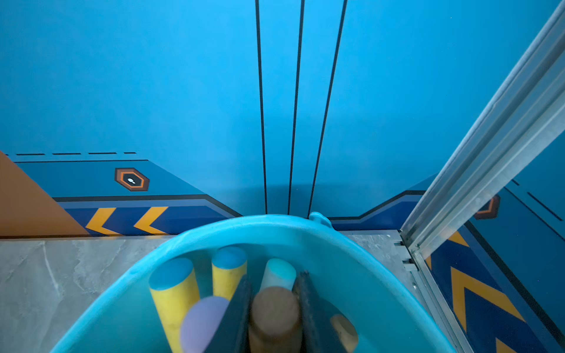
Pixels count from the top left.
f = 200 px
- How far away along the pointing direction is the aluminium post located at <489, 153> from the gripper fingertips?
1) 15.4 cm 2) 23.2 cm
- 1)
- How distant is the bucket located at <214, 234> from the gripper fingertips?
1) 14.9 cm 2) 6.9 cm
- 2)
- Does the aluminium post located at <489, 153> appear on the left or right relative to the tool tip?
1) left 2) right
- 2)
